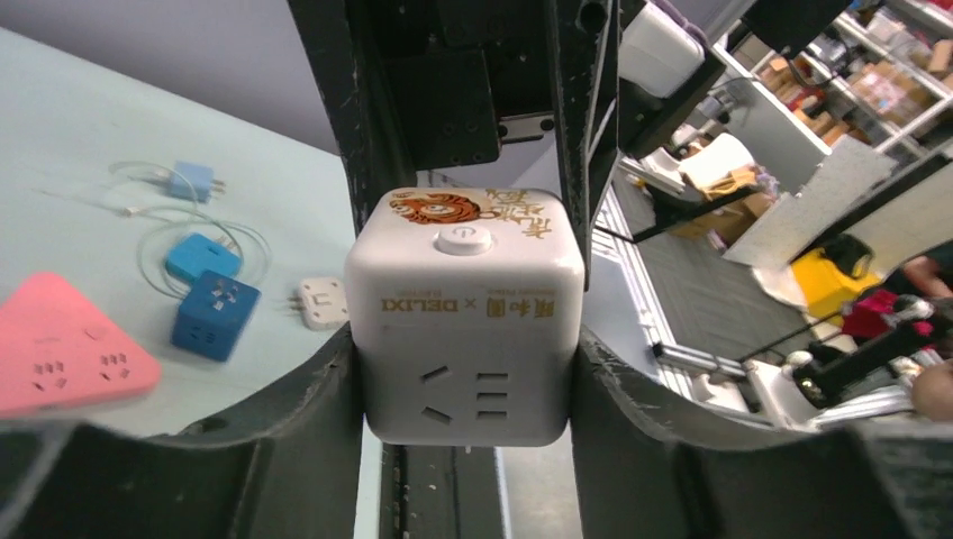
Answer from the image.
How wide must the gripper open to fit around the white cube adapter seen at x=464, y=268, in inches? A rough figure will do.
2
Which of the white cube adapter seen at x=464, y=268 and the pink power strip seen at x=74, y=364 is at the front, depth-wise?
white cube adapter
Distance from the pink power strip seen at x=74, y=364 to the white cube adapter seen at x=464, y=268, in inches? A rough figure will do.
18
